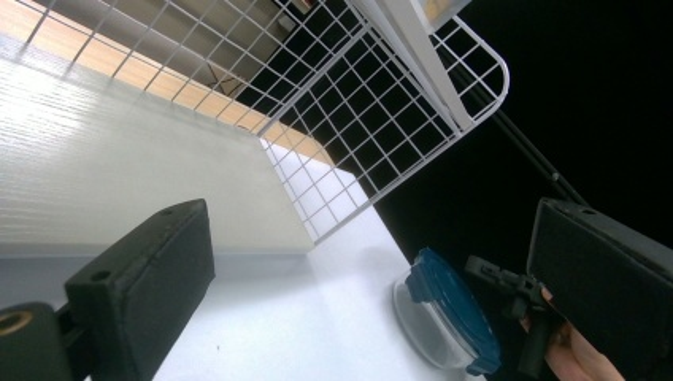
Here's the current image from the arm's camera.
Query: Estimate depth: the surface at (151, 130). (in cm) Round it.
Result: about 26 cm
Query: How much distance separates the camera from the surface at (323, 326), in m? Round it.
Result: about 0.30 m
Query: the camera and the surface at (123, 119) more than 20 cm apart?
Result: yes
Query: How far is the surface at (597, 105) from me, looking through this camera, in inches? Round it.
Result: about 43 in
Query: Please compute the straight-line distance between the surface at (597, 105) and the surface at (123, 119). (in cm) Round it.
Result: about 131 cm
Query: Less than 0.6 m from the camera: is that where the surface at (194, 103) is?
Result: yes
